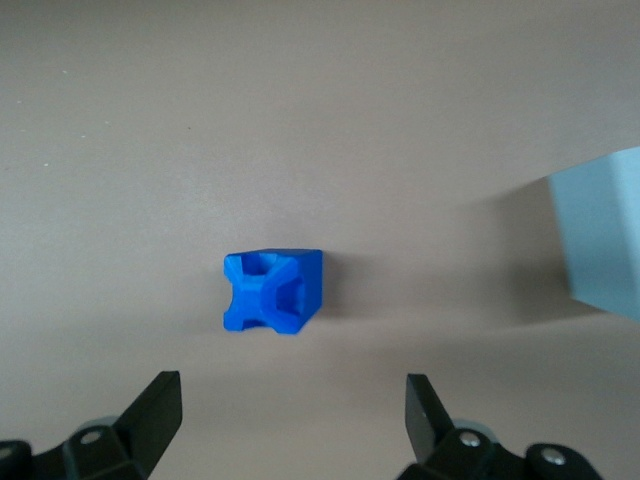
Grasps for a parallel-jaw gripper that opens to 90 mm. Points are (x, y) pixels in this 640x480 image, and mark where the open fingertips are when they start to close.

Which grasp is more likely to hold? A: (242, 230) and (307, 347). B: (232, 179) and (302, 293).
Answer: A

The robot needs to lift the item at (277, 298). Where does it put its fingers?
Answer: [[222, 286], [327, 289]]

